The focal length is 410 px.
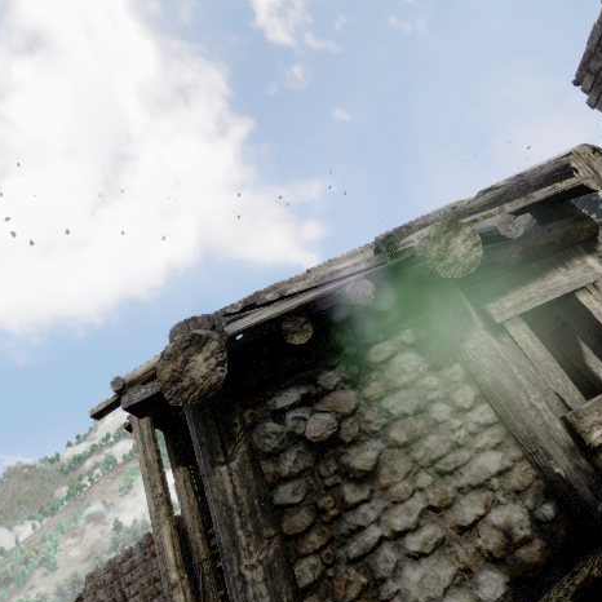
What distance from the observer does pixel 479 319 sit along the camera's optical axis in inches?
163

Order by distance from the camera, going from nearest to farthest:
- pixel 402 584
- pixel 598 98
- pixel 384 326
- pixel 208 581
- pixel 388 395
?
pixel 402 584 → pixel 388 395 → pixel 384 326 → pixel 208 581 → pixel 598 98

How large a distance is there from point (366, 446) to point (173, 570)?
587cm

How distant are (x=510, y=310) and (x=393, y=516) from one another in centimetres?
237

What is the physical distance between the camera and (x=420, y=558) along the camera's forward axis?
131 inches

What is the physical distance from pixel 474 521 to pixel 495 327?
1.88 m

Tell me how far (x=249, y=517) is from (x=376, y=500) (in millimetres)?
1033

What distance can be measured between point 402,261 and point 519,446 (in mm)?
1974

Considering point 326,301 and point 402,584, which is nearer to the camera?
point 402,584

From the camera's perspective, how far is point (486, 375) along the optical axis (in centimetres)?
390

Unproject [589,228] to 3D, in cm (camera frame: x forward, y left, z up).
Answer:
(480, -343, 88)

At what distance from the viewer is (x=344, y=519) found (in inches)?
137

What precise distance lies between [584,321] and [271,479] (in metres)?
3.68

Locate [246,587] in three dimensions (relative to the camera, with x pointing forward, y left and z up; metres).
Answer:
(3.18, 0.39, -2.05)

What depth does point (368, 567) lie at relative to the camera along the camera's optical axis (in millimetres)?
3309

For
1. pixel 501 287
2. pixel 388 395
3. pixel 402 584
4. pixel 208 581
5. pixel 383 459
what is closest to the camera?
pixel 402 584

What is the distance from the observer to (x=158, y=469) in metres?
8.48

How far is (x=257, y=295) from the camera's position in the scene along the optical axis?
983 centimetres

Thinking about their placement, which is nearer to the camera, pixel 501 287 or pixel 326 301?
pixel 326 301

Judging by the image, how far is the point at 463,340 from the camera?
406cm

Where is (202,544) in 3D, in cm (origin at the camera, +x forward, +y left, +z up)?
(986, 221, -544)

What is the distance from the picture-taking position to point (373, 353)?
4.17 meters

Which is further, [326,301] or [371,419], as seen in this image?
[326,301]
